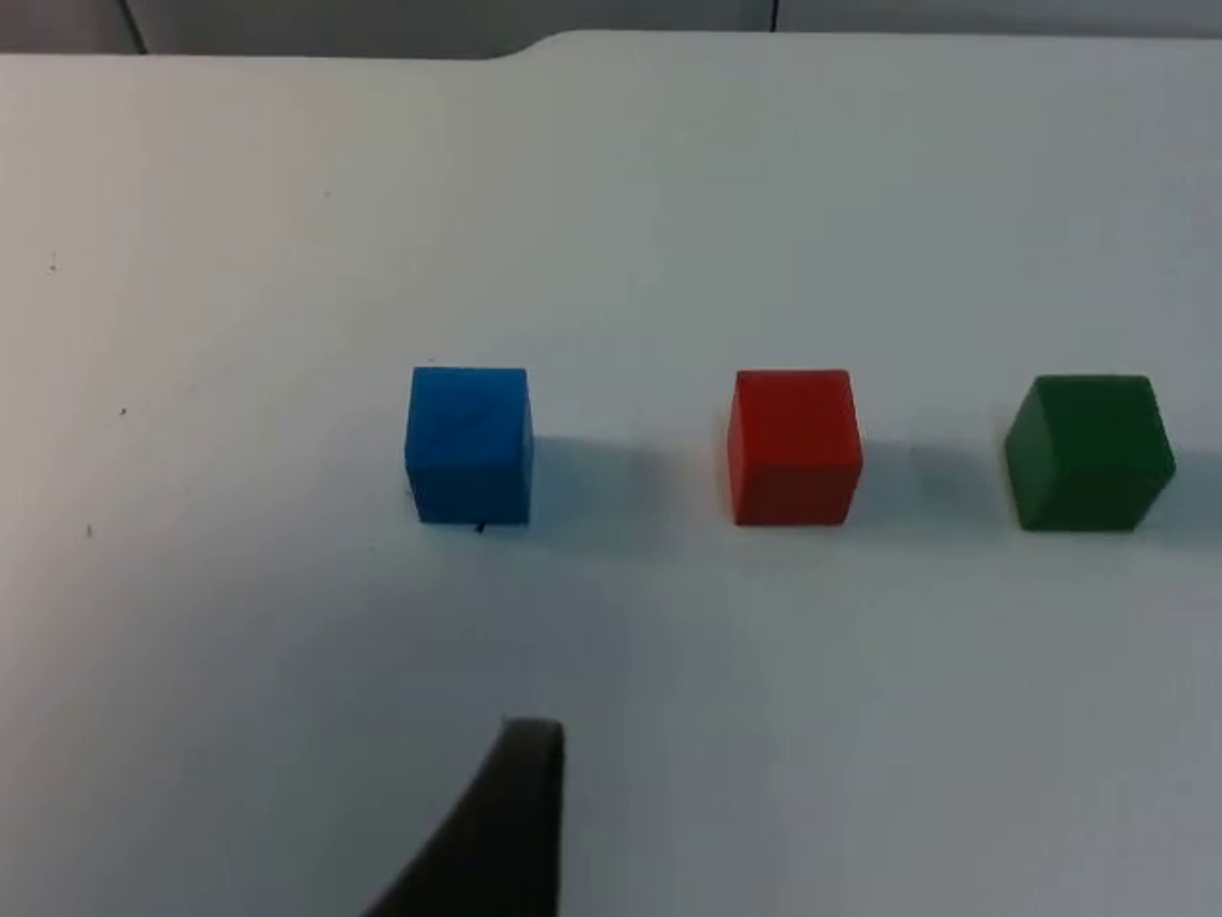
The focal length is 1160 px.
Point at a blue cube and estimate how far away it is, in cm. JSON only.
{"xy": [468, 449], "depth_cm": 48.3}
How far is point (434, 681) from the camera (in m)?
0.484
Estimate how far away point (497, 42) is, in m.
0.776
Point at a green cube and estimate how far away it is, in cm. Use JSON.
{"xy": [1089, 449], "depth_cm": 48.7}
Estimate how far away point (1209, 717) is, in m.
0.474
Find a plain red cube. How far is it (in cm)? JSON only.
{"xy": [795, 440], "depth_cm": 48.9}
